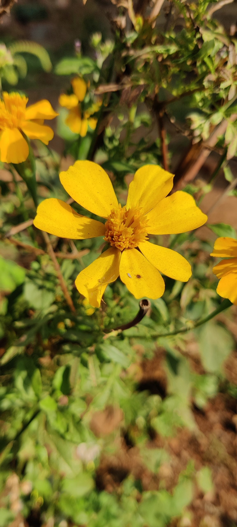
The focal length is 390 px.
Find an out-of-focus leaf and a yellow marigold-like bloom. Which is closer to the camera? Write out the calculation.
Out-of-focus leaf: pixel (214, 345), depth ≈ 20.7 cm
Yellow marigold-like bloom: pixel (123, 229), depth ≈ 10.9 cm
Comparison: 10.9 < 20.7
Closer to the camera: yellow marigold-like bloom
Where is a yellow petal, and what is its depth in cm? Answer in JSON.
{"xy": [66, 221], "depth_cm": 10.7}
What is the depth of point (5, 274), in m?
0.202
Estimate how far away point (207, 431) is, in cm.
24.5
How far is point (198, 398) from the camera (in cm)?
25.1
